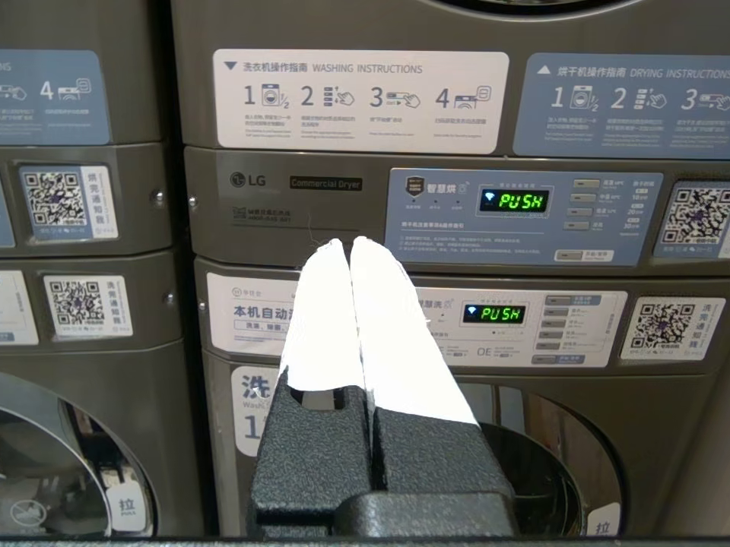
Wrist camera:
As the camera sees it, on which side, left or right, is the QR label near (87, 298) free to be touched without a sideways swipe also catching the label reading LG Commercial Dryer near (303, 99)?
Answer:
Left.
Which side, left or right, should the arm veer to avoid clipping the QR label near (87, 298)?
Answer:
Right.
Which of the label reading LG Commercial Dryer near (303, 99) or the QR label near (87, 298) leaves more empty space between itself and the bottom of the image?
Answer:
The label reading LG Commercial Dryer.
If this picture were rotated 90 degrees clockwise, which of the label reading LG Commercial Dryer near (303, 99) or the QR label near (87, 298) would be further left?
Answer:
The QR label.
